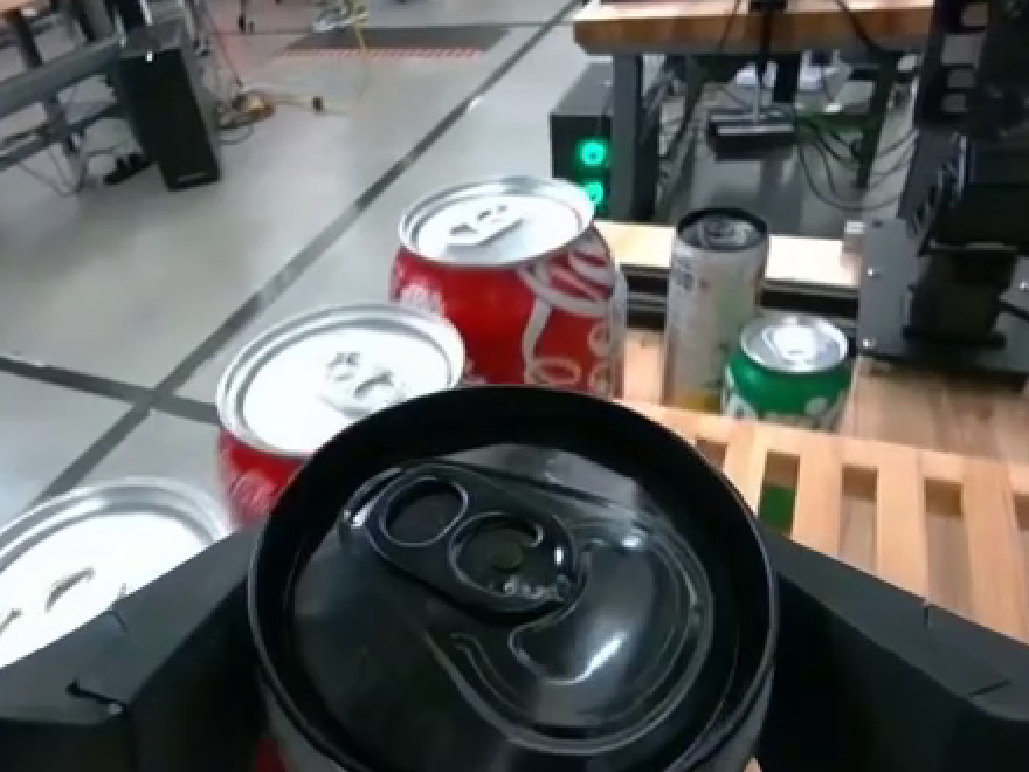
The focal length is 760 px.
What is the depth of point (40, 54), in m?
3.411
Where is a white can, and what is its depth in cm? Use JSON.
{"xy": [719, 258], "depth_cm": 45.0}
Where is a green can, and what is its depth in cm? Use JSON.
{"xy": [786, 380], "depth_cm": 40.5}
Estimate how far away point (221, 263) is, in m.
2.694
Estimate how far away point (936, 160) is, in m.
0.535
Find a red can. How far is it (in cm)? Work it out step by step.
Position in the image: (344, 361)
Opposite edges: (220, 454), (424, 313)
Size in pixels = √((424 - 220)² + (454 - 313)²) = 248 px
Actual size ≈ 5.5 cm
Depth = focal length × actual size / size in pixels = 760 × 5.5 / 248 = 16.9 cm
